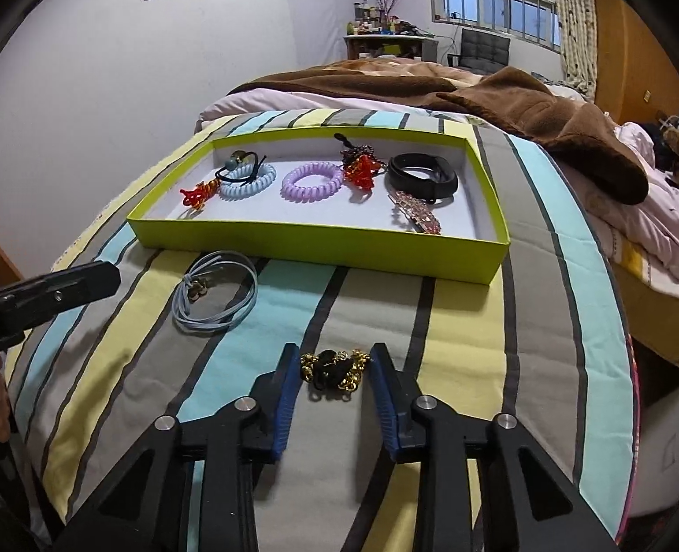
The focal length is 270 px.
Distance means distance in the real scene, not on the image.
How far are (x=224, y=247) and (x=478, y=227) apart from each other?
17.8cm

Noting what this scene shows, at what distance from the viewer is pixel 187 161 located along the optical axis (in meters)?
0.237

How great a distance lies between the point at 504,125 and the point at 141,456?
2.070ft

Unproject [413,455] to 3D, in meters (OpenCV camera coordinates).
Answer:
(0.021, 0.050, 0.062)

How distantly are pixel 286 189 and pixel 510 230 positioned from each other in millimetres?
180

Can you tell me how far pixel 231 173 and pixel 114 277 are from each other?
0.169m

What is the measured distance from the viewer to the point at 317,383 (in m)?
0.115

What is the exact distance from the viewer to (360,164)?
0.199 metres

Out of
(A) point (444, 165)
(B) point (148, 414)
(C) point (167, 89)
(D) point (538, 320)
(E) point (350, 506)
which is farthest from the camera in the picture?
(C) point (167, 89)

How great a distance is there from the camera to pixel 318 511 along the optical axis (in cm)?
7.9

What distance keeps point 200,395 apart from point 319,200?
160 mm

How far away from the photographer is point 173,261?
0.594 feet

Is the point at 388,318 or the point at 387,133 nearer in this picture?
the point at 388,318

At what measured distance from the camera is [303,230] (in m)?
0.144

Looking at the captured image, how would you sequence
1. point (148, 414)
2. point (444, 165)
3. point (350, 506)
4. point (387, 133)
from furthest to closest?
point (387, 133) > point (444, 165) > point (148, 414) > point (350, 506)

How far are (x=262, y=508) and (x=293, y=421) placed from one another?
45 millimetres

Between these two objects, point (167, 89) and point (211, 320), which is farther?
point (167, 89)

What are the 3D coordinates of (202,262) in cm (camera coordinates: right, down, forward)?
(-8.6, -0.9, 15.6)

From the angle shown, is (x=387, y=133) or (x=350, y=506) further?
(x=387, y=133)

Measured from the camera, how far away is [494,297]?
14.1cm

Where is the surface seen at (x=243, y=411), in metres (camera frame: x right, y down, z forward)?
(-0.029, 0.040, 0.070)

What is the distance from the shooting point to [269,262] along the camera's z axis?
170 millimetres

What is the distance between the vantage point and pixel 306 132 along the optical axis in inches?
9.69
